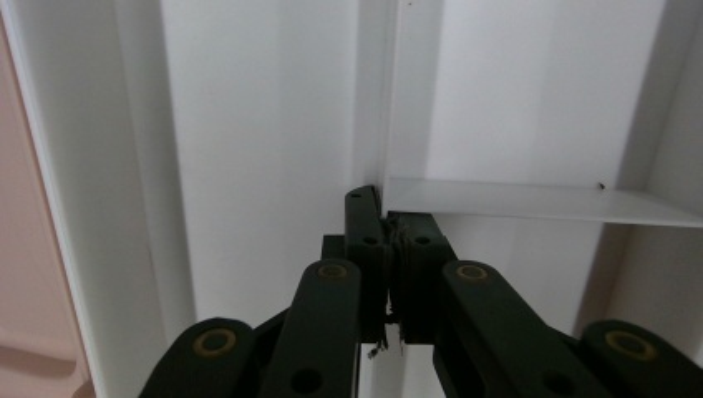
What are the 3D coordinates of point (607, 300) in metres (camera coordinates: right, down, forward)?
(0.119, 0.047, 0.166)

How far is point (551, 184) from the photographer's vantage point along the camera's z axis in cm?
14.3

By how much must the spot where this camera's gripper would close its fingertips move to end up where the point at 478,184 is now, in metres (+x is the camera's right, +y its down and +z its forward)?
(0.040, -0.013, 0.027)

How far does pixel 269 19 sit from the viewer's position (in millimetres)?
143

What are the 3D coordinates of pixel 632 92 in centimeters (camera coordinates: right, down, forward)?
(11.2, -4.3, 14.3)

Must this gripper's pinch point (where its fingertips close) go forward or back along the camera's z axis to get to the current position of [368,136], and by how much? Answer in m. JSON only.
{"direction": "forward", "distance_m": 0.030}

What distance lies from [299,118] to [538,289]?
0.436ft

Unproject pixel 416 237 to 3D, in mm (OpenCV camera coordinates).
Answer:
(15, 9, 85)

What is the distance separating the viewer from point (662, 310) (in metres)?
0.14

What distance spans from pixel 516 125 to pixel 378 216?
8.0 centimetres

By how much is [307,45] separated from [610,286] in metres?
0.17

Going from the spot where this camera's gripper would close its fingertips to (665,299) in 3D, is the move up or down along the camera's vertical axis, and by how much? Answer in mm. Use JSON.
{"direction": "down", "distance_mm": 31}

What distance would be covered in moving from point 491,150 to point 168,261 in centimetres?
15.6

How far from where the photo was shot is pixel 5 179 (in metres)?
0.15

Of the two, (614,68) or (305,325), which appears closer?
(305,325)

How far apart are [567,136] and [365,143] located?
0.270ft

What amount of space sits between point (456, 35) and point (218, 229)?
13.5cm

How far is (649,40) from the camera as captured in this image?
138 mm

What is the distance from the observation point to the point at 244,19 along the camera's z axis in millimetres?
143

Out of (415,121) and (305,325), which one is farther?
(415,121)

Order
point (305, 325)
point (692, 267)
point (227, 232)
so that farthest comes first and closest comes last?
point (227, 232) → point (692, 267) → point (305, 325)

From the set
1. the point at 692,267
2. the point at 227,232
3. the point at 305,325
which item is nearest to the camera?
the point at 305,325

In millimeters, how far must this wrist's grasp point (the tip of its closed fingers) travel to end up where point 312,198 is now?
55

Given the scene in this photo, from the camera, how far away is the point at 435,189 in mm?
132

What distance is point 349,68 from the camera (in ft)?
0.44

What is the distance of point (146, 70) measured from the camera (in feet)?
0.46

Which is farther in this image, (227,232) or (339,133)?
(227,232)
